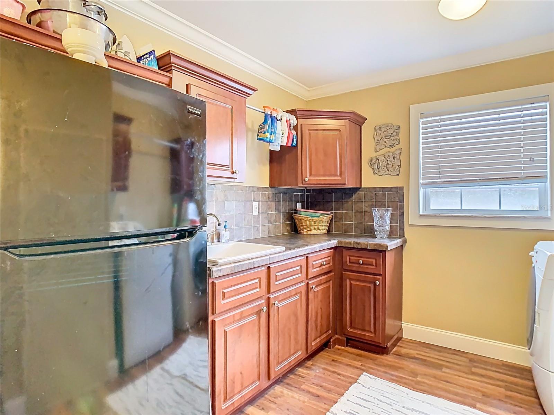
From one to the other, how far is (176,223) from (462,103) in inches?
101

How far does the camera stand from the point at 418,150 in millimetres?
2826

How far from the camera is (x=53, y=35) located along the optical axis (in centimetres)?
121

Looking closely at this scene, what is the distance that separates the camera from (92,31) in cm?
115

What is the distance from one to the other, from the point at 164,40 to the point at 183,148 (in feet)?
4.26

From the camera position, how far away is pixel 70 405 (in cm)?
90

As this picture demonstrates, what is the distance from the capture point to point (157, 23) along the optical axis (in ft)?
6.59

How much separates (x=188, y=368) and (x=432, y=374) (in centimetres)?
188

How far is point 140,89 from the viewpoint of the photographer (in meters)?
1.06

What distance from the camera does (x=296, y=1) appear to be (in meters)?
1.89

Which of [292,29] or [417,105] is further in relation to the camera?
[417,105]

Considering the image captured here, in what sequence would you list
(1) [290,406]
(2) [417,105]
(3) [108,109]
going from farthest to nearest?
(2) [417,105], (1) [290,406], (3) [108,109]

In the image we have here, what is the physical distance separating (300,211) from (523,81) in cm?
209

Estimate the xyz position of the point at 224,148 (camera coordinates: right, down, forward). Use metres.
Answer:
(-0.34, -0.39, 2.04)

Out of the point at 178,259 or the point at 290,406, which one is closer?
the point at 178,259

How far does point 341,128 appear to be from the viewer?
288 cm

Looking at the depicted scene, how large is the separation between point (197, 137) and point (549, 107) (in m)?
2.59

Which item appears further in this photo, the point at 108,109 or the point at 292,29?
the point at 292,29

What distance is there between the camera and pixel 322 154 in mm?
2875

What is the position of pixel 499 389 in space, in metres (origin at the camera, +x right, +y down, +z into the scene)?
(1.47, 1.20, 2.07)

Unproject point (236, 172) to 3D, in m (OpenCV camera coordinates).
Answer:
(-0.28, -0.24, 2.14)

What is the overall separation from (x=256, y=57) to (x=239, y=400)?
8.24ft

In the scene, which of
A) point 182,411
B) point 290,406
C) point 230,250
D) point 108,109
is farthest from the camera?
point 230,250
